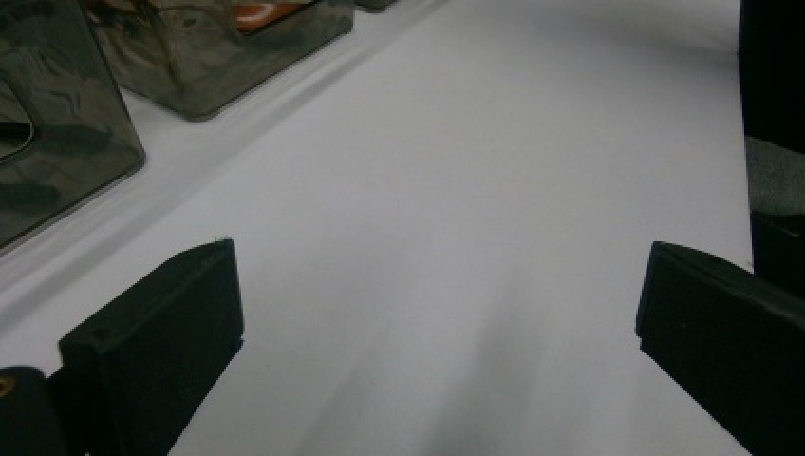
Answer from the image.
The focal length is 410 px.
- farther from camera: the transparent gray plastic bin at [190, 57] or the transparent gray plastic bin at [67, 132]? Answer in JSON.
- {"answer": "transparent gray plastic bin at [190, 57]"}
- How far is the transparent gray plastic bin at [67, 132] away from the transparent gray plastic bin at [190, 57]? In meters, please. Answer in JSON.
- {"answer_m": 0.065}
